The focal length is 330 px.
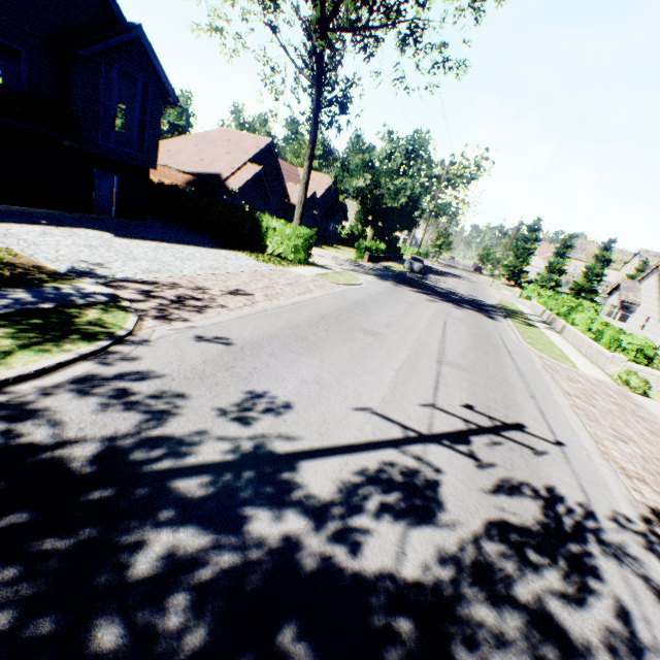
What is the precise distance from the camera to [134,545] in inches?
119

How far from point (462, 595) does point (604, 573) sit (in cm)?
224

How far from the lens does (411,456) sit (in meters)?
5.34

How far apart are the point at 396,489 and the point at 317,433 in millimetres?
1423

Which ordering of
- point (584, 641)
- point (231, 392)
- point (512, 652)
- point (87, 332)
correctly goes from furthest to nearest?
point (87, 332) → point (231, 392) → point (584, 641) → point (512, 652)

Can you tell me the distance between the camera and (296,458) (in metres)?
4.60

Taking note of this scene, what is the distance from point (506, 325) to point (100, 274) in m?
20.3

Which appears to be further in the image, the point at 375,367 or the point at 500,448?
the point at 375,367

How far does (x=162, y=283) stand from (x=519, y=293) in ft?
142

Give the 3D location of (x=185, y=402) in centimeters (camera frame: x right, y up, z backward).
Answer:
(-224, -112, -510)

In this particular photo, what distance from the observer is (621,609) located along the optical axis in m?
3.72

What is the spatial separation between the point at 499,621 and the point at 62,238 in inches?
604

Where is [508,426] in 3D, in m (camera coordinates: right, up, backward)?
(3.93, -2.12, -7.25)

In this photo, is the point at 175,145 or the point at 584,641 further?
the point at 175,145

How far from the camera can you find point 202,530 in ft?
10.9

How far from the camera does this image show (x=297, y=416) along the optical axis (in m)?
5.53

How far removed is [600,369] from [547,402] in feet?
27.0

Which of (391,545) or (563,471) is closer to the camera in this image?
(391,545)

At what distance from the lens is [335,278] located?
1848cm

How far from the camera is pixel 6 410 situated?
406cm

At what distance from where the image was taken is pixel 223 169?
82.7 feet

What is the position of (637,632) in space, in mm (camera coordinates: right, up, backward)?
(3283, -3228, -3520)

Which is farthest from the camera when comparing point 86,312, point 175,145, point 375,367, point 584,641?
point 175,145
